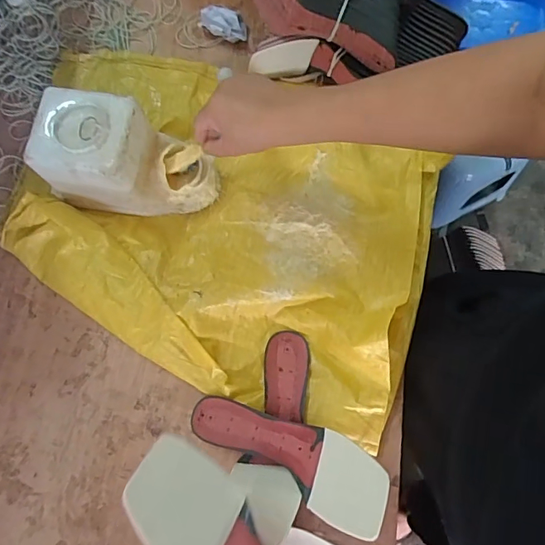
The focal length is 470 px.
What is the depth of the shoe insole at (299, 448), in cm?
52.8
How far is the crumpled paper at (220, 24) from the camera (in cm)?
69.0
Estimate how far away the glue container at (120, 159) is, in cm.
58.9
